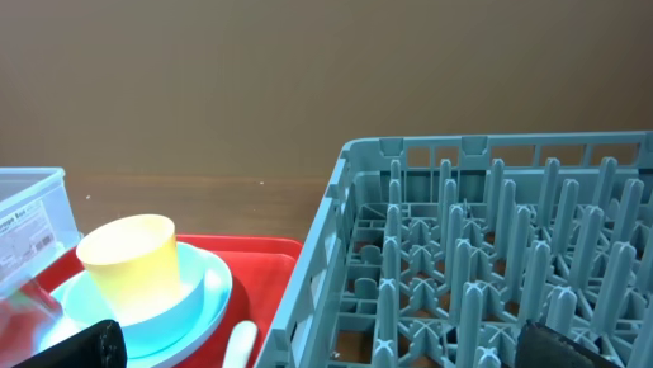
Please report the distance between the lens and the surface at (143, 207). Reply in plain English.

The camera depth at the surface at (143, 207) is 61.8 cm.

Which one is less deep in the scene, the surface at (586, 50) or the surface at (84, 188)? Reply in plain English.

In the comparison between the surface at (586, 50) and the surface at (84, 188), the closer to the camera is the surface at (586, 50).

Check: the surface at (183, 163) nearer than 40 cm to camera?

nope

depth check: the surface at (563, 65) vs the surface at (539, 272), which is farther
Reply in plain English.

From the camera's viewpoint, the farther of the surface at (563, 65) and the surface at (539, 272) is the surface at (563, 65).

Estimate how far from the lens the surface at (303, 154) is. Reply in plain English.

The surface at (303, 154) sits 67.2 cm from the camera.

